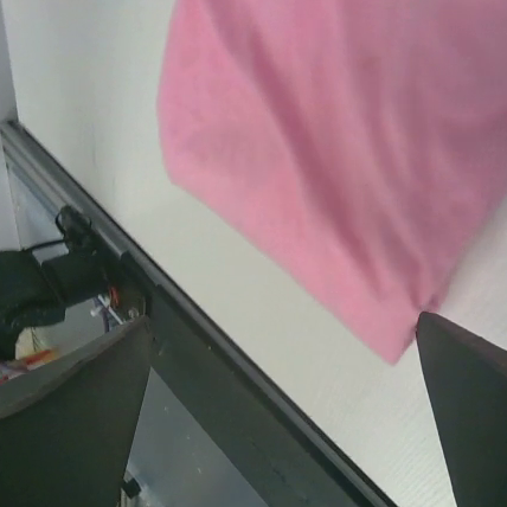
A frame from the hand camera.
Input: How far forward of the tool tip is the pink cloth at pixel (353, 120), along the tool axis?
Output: 6.2 in along the approach axis.
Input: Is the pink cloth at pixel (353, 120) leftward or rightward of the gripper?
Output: Confirmed: right.
